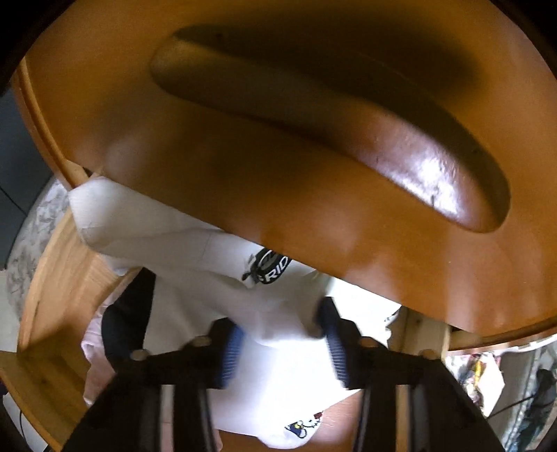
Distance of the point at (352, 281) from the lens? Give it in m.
0.10 metres
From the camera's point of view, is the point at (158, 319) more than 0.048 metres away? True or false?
true
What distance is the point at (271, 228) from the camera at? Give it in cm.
8 centimetres
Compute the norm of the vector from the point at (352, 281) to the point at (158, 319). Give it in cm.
12 centimetres
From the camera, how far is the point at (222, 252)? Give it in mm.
91 millimetres
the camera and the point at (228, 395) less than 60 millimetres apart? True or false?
false
